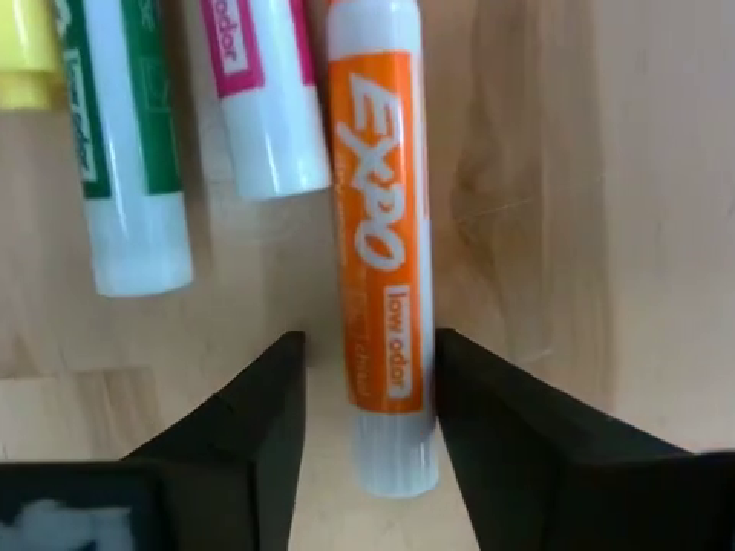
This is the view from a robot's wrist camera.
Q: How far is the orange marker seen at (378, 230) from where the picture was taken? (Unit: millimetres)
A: That's 86 millimetres.
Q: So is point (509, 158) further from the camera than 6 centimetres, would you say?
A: yes
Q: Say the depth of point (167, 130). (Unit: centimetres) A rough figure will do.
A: Looks like 8 centimetres.
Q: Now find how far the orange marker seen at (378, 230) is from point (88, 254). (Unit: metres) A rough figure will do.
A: About 0.06 metres apart.
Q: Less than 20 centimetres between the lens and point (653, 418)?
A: yes
